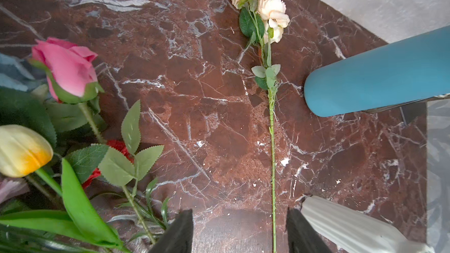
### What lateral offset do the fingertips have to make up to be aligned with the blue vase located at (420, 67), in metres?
right: 0.22

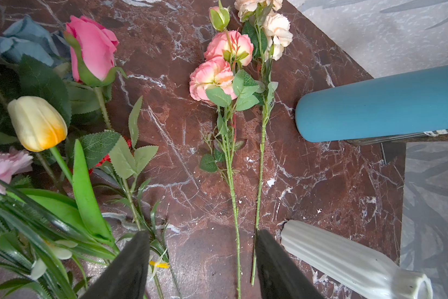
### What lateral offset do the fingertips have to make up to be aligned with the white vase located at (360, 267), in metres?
right: 0.21

